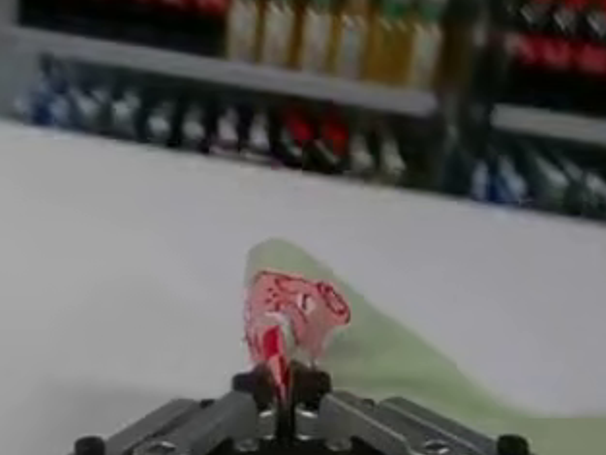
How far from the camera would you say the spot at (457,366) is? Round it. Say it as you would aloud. forty-one centimetres
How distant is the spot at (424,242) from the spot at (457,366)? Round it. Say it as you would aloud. sixteen centimetres
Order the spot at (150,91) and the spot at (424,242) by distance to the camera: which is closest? the spot at (424,242)
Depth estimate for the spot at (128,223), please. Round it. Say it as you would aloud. forty-eight centimetres
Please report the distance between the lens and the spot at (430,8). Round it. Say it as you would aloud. one hundred twenty-six centimetres
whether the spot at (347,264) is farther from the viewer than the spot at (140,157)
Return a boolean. false
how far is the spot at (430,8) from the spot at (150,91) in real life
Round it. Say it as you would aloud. sixty-four centimetres
